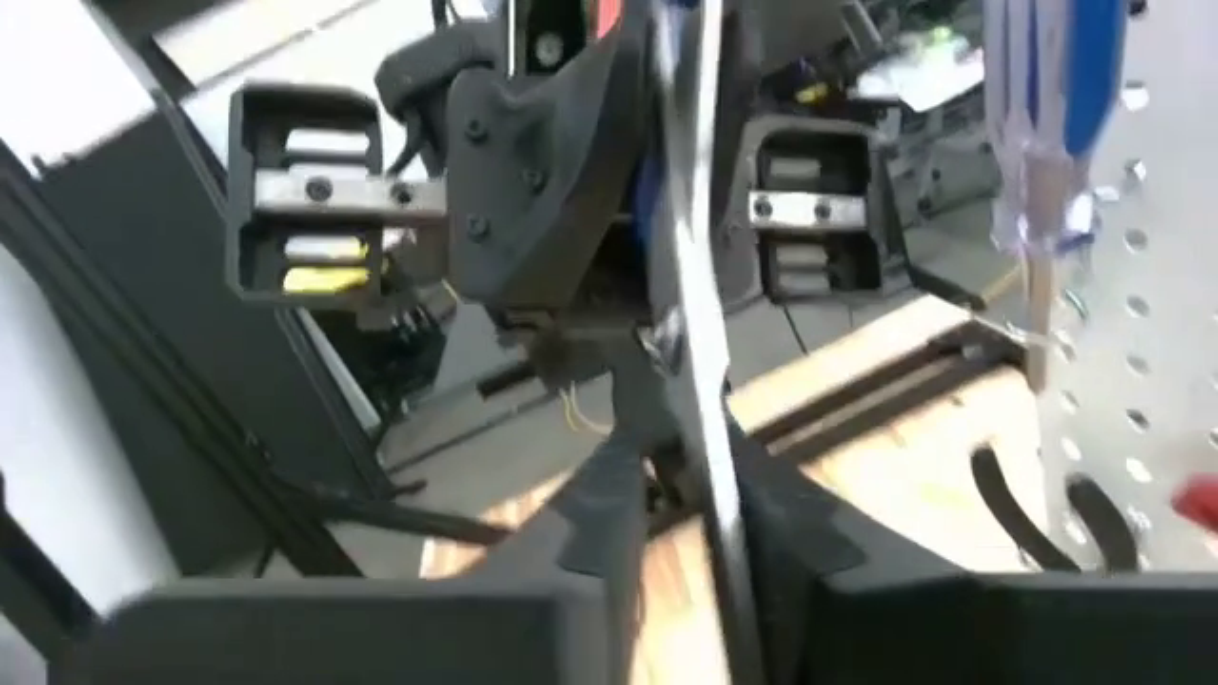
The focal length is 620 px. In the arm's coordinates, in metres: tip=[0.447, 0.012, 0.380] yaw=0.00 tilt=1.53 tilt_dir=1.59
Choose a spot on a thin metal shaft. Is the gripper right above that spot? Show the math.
Thin metal shaft: pixel (689, 286)
Spot straight below the gripper: below the image
Gap right in the image ≈ 0.012 m
Gap up in the image ≈ -0.002 m
Image right, in the arm's axes = (cos(yaw), sin(yaw)) = (cos(0.00), sin(0.00)) = (1.000, 0.000)
Image up, in the arm's axes = (-sin(yaw), cos(yaw)) = (0.000, 1.000)
Move = gap right × image right + gap up × image up = 0.012 × (1.000, 0.000) + (-0.002) × (0.000, 1.000) = (0.012, -0.002) m
Goal = tip + move = (0.447, 0.012) + (0.012, -0.002) = (0.459, 0.010) m
Distance to move = √(0.012² + (-0.002)²) = 0.012 m
Lined up (within 0.02 m)? 0.012 < 0.02, so yes
